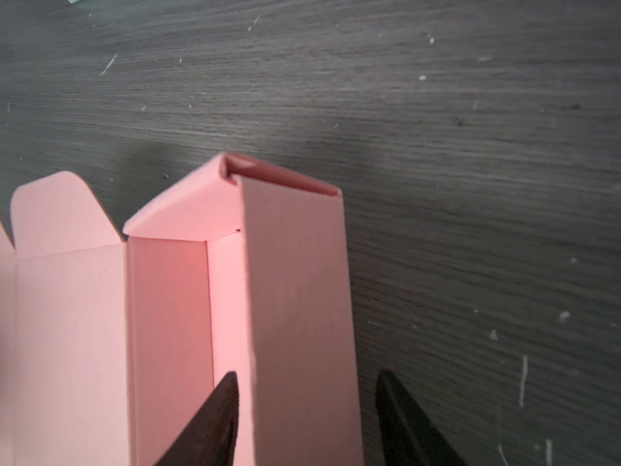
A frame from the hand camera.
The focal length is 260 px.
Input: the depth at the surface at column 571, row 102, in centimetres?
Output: Roughly 9 cm.
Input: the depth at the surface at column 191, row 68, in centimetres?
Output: Roughly 17 cm.
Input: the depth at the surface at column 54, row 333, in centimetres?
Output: Roughly 14 cm.
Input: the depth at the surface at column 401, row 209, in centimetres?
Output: Roughly 11 cm.
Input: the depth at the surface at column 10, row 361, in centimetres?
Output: Roughly 15 cm.
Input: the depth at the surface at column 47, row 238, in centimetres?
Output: Roughly 14 cm.
